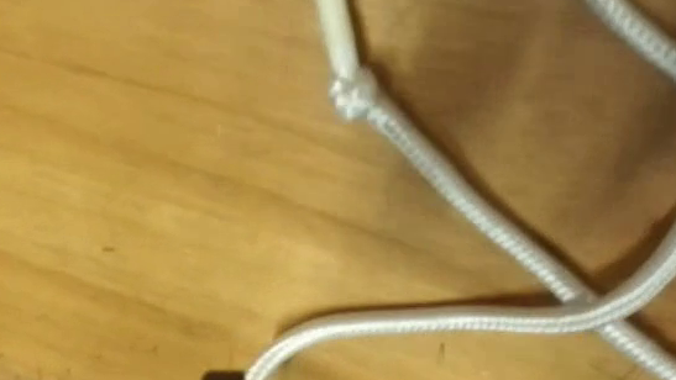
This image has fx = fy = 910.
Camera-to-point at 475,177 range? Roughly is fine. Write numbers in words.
Twenty-one centimetres.
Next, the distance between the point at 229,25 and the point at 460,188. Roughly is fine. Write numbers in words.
Seven centimetres.
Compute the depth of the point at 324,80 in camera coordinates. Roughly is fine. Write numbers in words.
Twenty-one centimetres.
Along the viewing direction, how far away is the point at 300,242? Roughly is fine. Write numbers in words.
Twenty-three centimetres.
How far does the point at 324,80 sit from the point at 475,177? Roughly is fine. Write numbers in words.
Four centimetres.
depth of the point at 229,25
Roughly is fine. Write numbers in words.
Twenty-one centimetres.
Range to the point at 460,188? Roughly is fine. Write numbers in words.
Twenty-one centimetres.
